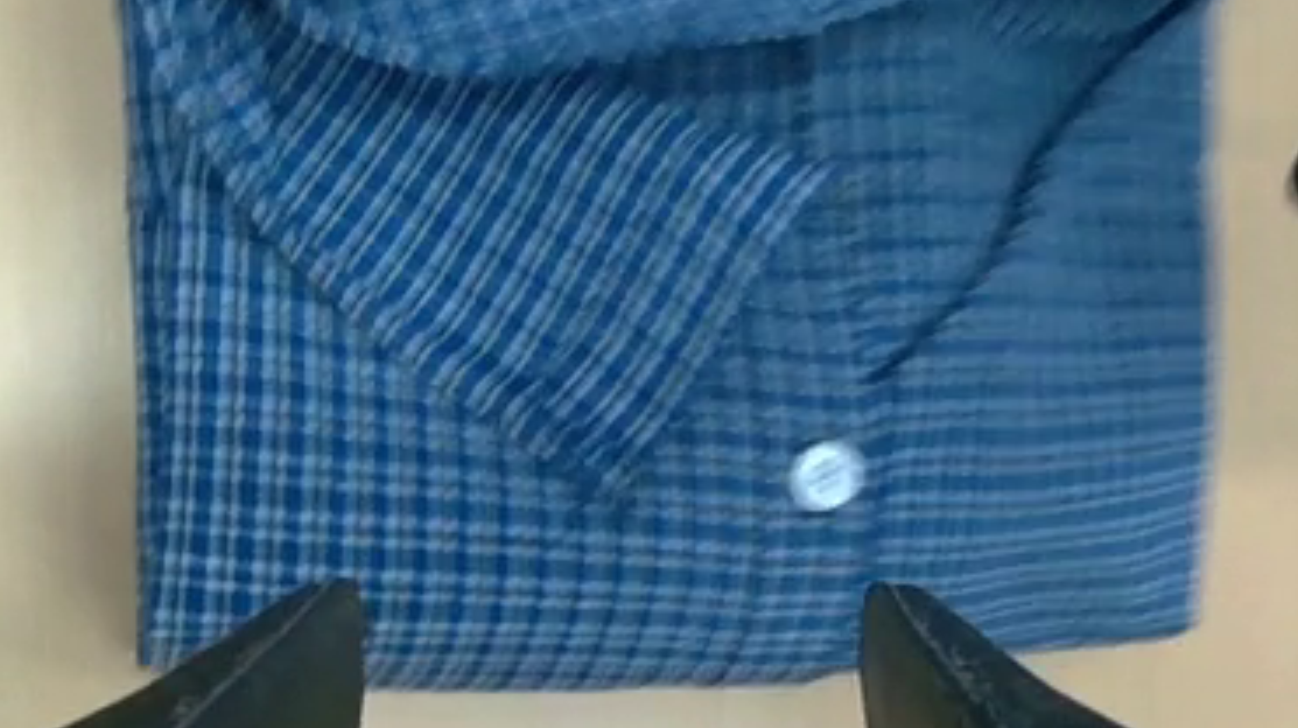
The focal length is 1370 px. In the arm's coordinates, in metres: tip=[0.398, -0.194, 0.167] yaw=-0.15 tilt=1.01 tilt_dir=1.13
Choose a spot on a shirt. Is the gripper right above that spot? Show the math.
Shirt: pixel (655, 127)
Spot straight below the gripper: (408, 583)
Error right in the image ≈ 0.042 m
Error up in the image ≈ 0.081 m
Image right, in the arm's axes = (cos(yaw), sin(yaw)) = (cos(-0.15), sin(-0.15)) = (0.989, -0.149)
Image up, in the arm's axes = (-sin(yaw), cos(yaw)) = (0.149, 0.989)
Move = error right * image right + error up * image up = 0.042 * (0.989, -0.149) + 0.081 * (0.149, 0.989) = (0.054, 0.074) m
Target = tip + move = (0.398, -0.194) + (0.054, 0.074) = (0.452, -0.120) m
Length of the move = sqrt(0.054^2 + 0.074^2) = 0.092 m
Lined up (within 0.02 m)? 0.092 >= 0.02, so no
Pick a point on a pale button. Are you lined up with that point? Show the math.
Pale button: pixel (827, 474)
Spot straight below the gripper: (408, 583)
Error right in the image ≈ 0.078 m
Error up in the image ≈ 0.019 m
Image right, in the arm's axes = (cos(yaw), sin(yaw)) = (cos(-0.15), sin(-0.15)) = (0.989, -0.149)
Image up, in the arm's axes = (-sin(yaw), cos(yaw)) = (0.149, 0.989)
Move = error right * image right + error up * image up = 0.078 * (0.989, -0.149) + 0.019 * (0.149, 0.989) = (0.080, 0.007) m
Target = tip + move = (0.398, -0.194) + (0.080, 0.007) = (0.478, -0.187) m
Length of the move = sqrt(0.080^2 + 0.007^2) = 0.080 m
Lined up (within 0.02 m)? 0.080 >= 0.02, so no
